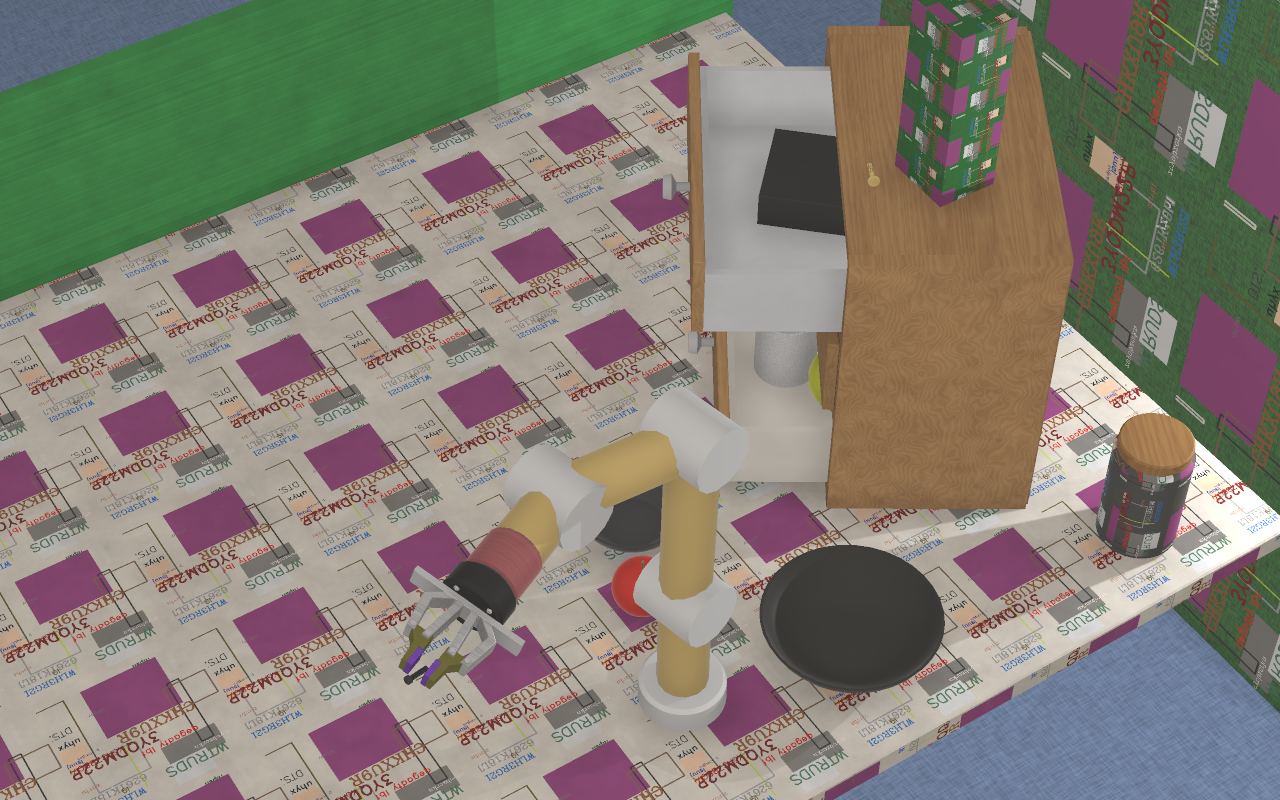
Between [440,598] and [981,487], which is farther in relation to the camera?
[981,487]

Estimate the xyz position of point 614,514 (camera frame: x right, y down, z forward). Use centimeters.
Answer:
(-2.7, 12.3, 248.5)

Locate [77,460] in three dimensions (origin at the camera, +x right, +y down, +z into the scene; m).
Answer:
(-0.617, 0.066, 2.541)

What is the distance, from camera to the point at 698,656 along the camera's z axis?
2.240 metres

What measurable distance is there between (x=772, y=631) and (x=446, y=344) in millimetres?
565

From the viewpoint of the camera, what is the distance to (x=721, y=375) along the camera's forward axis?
8.131 ft

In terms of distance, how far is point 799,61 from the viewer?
4.134m

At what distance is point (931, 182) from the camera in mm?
2292

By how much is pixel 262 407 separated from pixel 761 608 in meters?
0.635

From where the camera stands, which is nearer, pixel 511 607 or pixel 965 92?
pixel 511 607

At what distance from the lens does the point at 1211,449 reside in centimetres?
304.9

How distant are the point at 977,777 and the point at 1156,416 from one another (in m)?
0.849

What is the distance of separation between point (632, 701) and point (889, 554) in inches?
12.18

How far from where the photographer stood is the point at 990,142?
7.458 feet

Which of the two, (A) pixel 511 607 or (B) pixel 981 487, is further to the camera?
(B) pixel 981 487

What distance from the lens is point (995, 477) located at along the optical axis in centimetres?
246.1

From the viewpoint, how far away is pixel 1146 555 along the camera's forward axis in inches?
96.07

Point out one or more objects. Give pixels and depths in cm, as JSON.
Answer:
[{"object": "box", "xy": [954, 95], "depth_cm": 219.4}, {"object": "jar", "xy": [1146, 485], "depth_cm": 236.2}]
